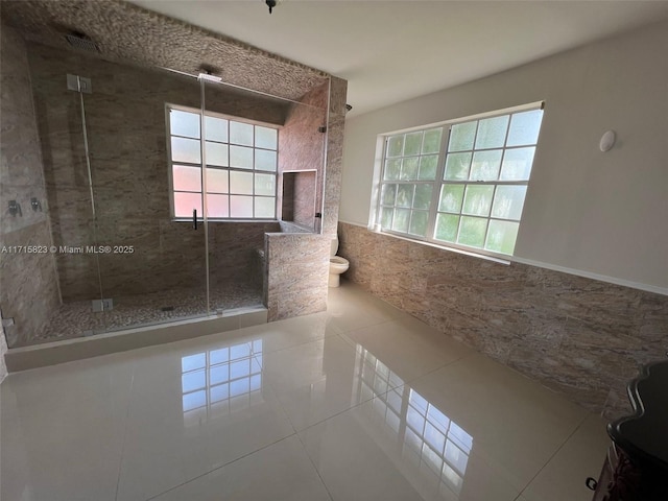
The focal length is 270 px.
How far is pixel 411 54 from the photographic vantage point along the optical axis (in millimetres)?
2090

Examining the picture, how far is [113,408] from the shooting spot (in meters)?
1.63

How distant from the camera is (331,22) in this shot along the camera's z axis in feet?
5.84

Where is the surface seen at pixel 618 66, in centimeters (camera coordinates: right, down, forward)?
(181, -117, 170)

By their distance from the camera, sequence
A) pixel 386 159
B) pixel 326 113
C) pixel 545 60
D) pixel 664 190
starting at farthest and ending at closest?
pixel 386 159, pixel 326 113, pixel 545 60, pixel 664 190

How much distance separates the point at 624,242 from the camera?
1709 millimetres

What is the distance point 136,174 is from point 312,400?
295 centimetres

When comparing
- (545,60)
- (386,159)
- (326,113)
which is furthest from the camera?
(386,159)

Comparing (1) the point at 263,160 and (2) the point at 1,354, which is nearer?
(2) the point at 1,354

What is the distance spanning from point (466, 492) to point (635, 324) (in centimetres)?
149

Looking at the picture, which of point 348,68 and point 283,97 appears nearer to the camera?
point 348,68

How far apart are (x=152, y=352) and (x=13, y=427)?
0.79 meters

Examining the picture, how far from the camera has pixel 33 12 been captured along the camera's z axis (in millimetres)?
1819

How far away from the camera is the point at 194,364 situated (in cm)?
208

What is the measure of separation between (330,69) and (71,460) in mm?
3174

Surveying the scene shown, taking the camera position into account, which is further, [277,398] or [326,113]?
[326,113]

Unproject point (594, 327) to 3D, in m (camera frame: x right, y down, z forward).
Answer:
(1.79, 0.53, 1.84)

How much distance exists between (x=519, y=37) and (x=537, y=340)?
86.6 inches

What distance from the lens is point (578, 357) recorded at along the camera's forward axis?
192 cm

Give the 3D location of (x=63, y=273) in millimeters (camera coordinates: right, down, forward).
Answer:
(-2710, 235, 2672)

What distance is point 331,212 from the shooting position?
2.93 m

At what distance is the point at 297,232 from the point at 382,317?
1.40 meters

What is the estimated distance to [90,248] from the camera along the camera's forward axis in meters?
2.77
